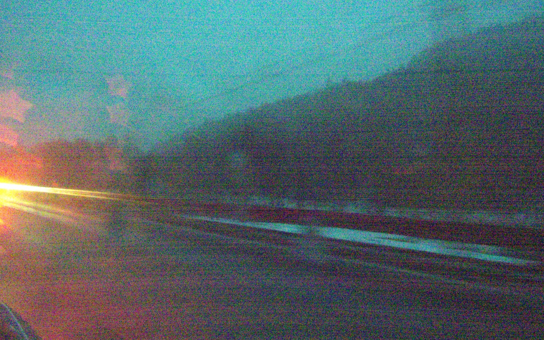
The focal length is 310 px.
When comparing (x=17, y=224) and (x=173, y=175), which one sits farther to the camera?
(x=173, y=175)

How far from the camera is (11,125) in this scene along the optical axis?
3.31 metres

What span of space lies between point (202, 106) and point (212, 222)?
44.8m

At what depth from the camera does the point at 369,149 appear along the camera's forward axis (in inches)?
2722

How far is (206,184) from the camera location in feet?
216

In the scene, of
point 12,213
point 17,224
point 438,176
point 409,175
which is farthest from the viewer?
point 409,175

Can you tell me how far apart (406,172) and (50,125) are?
69145 millimetres

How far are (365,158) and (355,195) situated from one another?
26.8 ft

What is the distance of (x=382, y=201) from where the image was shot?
6968 centimetres

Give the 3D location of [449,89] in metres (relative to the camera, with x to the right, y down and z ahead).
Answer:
(5.46, -2.41, 9.67)

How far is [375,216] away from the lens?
546 centimetres

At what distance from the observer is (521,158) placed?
67802 mm

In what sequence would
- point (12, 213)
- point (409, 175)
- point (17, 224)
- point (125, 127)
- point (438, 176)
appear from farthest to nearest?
point (409, 175), point (438, 176), point (12, 213), point (17, 224), point (125, 127)

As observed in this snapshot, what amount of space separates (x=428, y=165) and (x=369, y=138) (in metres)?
15.6

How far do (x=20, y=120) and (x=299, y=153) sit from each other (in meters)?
77.1

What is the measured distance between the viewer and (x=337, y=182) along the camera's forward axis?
7149 cm

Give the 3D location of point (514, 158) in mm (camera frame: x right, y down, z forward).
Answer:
(50904, -2297, 66638)

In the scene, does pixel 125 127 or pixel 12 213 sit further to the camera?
pixel 12 213

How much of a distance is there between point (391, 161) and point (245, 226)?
1720 inches

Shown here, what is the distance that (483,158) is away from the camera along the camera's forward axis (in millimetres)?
68186

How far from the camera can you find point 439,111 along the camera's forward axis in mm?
9837

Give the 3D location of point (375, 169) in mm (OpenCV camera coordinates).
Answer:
(22970, -14, 68749)
